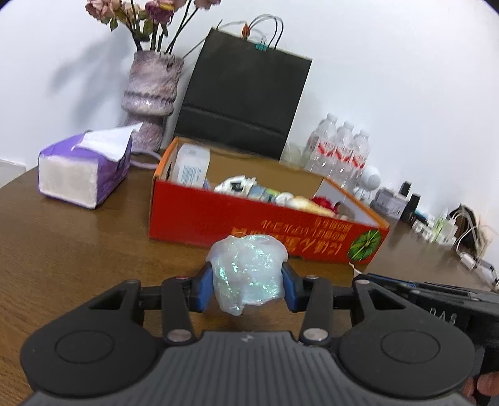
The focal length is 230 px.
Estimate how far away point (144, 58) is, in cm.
38.8
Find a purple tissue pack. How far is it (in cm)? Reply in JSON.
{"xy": [83, 170], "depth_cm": 21.9}
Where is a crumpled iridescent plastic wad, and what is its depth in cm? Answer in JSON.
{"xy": [248, 275], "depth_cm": 13.1}
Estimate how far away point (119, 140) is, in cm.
26.9
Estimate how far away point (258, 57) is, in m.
0.45
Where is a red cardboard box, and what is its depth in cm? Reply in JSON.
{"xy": [249, 223], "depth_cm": 24.5}
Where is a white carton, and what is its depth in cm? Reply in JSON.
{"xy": [191, 167], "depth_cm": 26.5}
